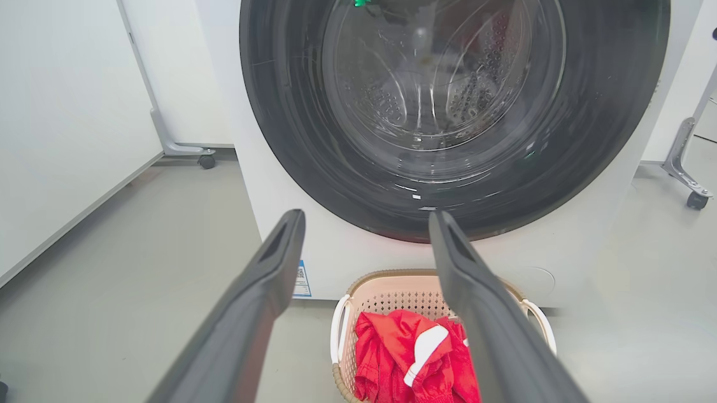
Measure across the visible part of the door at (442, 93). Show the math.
Physical span ≈ 45.1 cm
Edges: (248, 93), (652, 93)
Span in pixels = 652 - 248 = 404 px
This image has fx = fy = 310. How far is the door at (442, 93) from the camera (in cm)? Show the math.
Distance = focal length · physical span / span in pixels = 310 · 45.1 / 404 = 34.6 cm
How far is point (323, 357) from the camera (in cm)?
53.4
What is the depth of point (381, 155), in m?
0.458
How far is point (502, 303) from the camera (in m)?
0.066
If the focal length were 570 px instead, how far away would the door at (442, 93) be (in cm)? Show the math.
Distance = focal length · physical span / span in pixels = 570 · 45.1 / 404 = 63.6 cm
